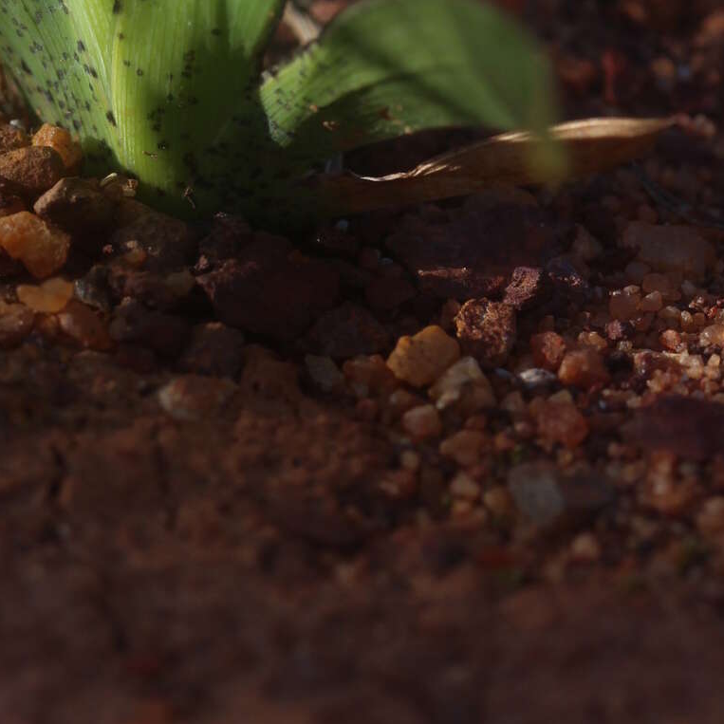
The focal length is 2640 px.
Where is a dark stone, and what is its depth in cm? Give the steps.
Pixel: (481, 250)
Edges: (392, 253), (563, 246)
Span in the image = sqrt((563 - 392)**2 + (253 - 246)**2) = 171 px
Actual span ~ 1.4 cm
Distance = focal length * actual span / span in the image = 2640 * 1.4 / 171 = 21.6 cm
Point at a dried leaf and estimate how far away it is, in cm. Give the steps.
Pixel: (492, 166)
Edges: (318, 200), (663, 131)
Span in the image = sqrt((663 - 318)**2 + (200 - 131)**2) = 352 px
Actual span ~ 2.8 cm
Distance = focal length * actual span / span in the image = 2640 * 2.8 / 352 = 21.0 cm
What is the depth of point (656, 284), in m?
0.223
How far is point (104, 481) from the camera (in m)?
0.201
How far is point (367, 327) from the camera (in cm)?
21.7
